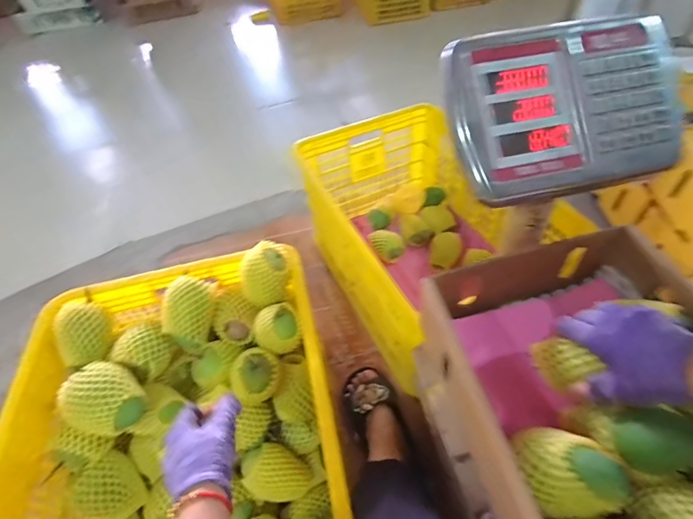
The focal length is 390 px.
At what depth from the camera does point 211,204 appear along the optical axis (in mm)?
2271

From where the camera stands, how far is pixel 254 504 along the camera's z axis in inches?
24.97

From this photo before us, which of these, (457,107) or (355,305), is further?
(355,305)

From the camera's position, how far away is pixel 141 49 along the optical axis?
2.43 metres

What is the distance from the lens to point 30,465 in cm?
56.8

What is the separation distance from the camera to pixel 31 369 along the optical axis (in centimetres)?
61.0

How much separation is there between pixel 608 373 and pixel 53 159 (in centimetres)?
267.0

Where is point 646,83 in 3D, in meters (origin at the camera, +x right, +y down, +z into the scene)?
(0.297, -0.174, 0.361)

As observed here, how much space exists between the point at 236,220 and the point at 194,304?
0.58 m

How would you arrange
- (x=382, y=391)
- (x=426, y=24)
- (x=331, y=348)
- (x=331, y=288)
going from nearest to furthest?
(x=382, y=391) → (x=331, y=348) → (x=331, y=288) → (x=426, y=24)

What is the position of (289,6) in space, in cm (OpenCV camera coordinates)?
(-30.0, -137.5, 217.5)

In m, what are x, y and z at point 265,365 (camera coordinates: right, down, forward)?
(-0.122, 0.163, 0.618)

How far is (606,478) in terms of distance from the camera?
293mm

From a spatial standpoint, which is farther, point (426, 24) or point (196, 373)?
point (426, 24)

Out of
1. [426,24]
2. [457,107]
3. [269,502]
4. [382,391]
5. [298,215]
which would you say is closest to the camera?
[457,107]

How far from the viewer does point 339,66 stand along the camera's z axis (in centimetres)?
243.7

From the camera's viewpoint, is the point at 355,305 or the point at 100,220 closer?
the point at 355,305

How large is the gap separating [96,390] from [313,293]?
1.723 feet

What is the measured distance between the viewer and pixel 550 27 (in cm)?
37.5

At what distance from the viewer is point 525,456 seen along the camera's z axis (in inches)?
13.18

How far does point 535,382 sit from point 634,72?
0.34 m

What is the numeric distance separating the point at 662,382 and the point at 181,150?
2276mm

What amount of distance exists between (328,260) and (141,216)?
1.70m
